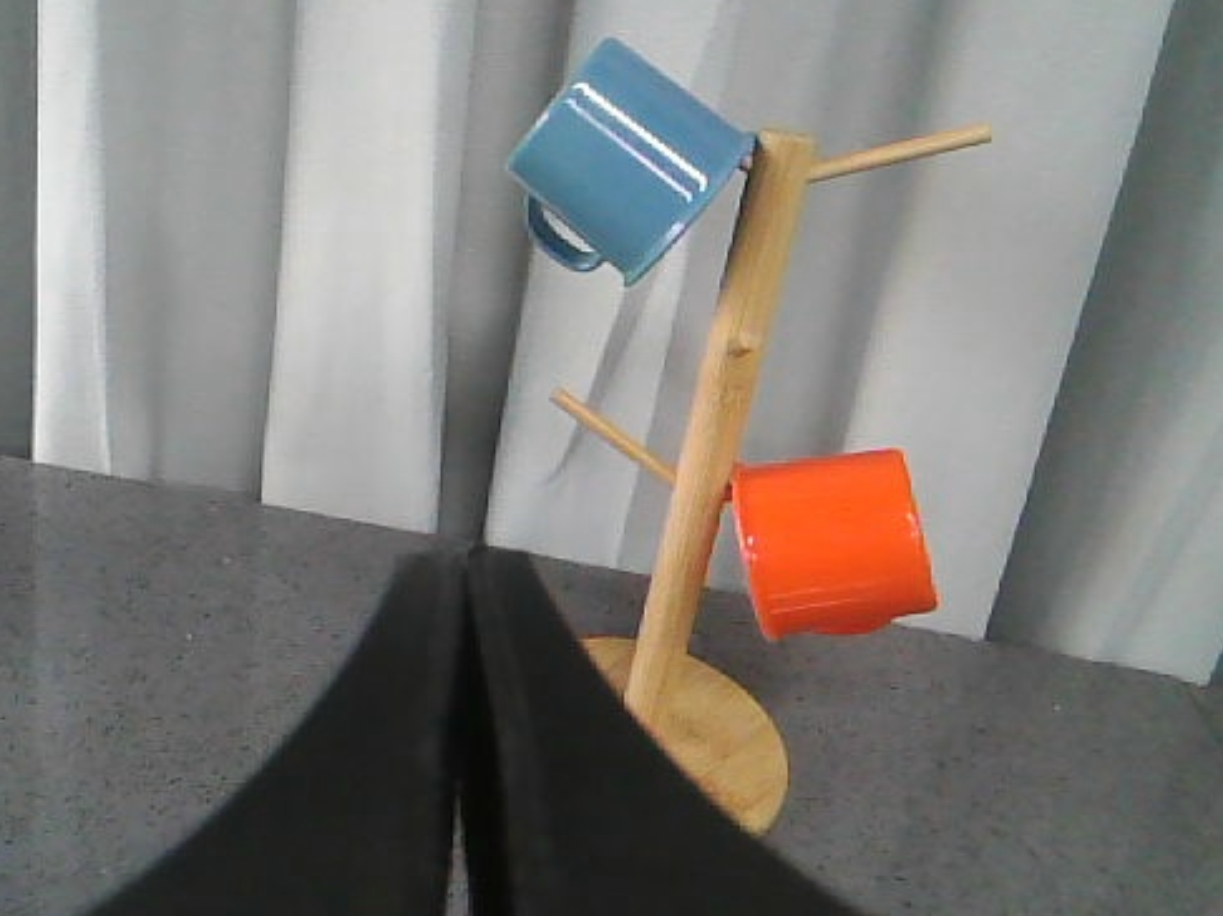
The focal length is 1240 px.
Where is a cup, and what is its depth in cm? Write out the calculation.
Position in the image: (622, 159)
Edges: (544, 111), (688, 225)
Size in the image = sqrt((688 - 544)^2 + (225 - 111)^2) = 184 px
Real size ≈ 6.6 cm
Distance = focal length * real size / size in the image = 1240 * 6.6 / 184 = 44.5 cm
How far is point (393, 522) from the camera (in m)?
0.716
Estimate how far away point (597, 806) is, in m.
0.072
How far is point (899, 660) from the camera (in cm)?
65.9
